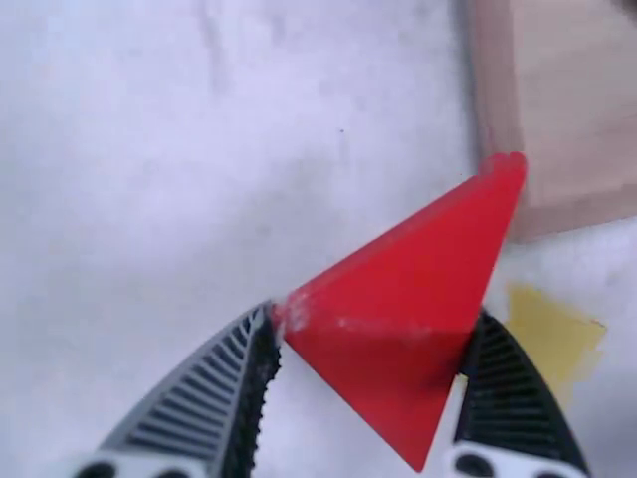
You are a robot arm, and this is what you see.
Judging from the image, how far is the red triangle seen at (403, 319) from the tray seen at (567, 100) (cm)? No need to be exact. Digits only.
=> 10
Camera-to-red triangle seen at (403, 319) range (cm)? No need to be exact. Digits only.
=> 11
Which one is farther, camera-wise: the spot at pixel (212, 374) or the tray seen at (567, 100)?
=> tray seen at (567, 100)
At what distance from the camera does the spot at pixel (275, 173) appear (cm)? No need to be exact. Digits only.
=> 16
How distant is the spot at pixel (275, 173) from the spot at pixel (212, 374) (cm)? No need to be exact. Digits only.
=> 8
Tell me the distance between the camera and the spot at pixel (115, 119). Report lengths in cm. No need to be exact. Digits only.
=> 15
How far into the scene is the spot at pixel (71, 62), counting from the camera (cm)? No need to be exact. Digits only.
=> 15
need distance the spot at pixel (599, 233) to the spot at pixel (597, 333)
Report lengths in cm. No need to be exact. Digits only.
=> 4
